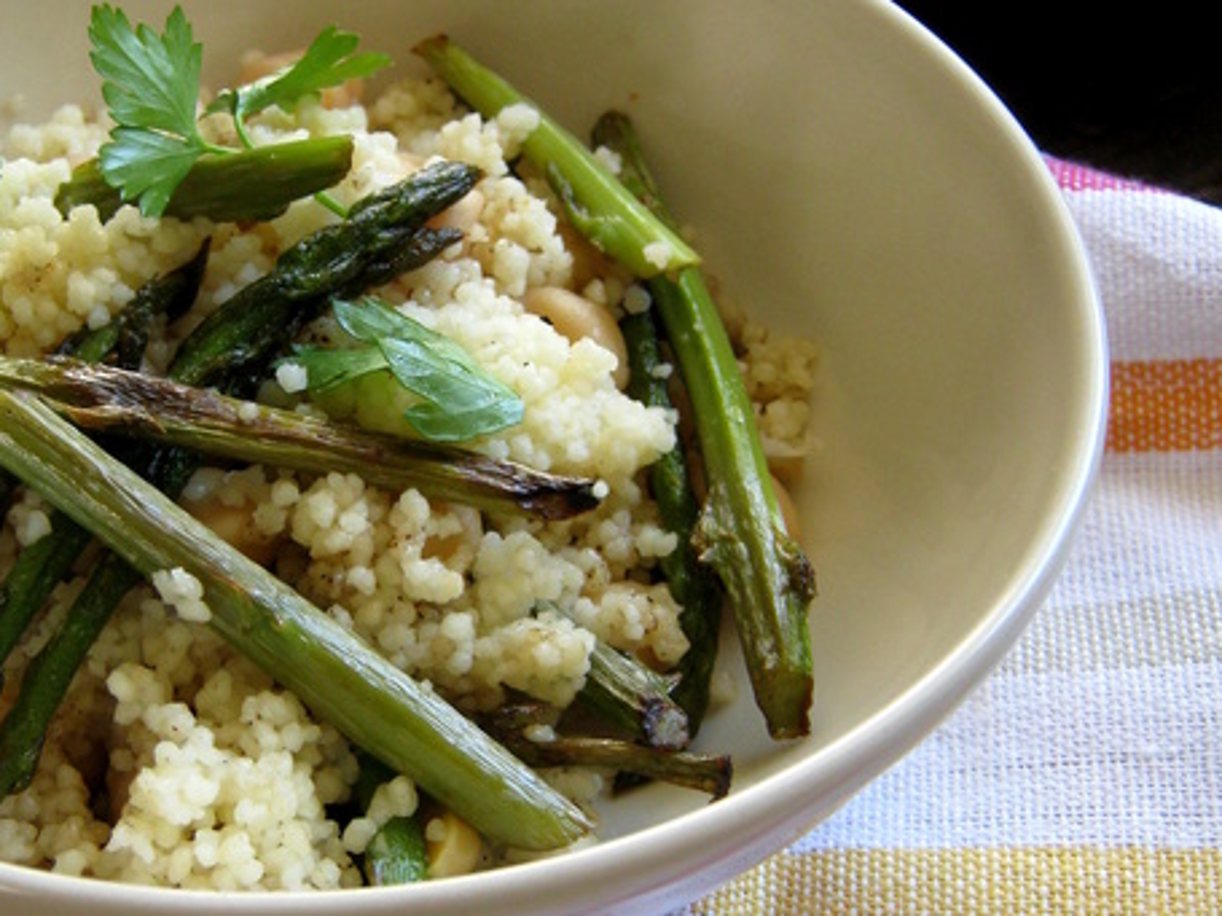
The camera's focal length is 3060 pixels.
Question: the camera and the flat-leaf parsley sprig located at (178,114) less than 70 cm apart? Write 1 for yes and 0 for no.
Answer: 1

